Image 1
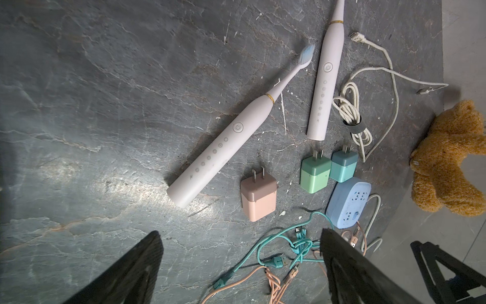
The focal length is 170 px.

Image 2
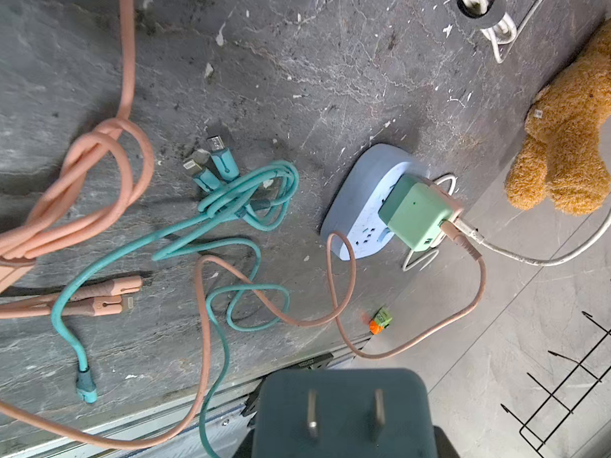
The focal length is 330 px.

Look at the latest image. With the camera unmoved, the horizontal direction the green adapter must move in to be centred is left.
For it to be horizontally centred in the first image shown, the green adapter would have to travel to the left.
